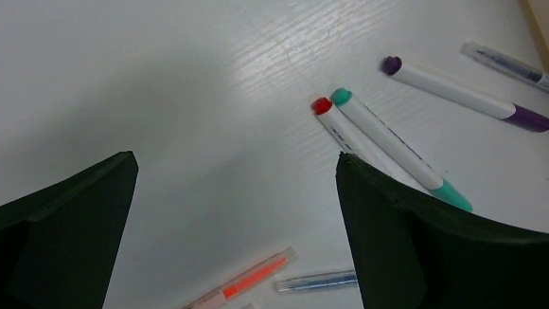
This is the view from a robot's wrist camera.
From the wrist camera, does the blue pen near x=335, y=280 show up left or right of the gripper?
(1) right
(2) left
(1)
Teleop here — fingers closer to the purple-capped white marker near x=409, y=73 or the blue-capped marker near x=354, y=109?
(1) the purple-capped white marker
(2) the blue-capped marker
(2)
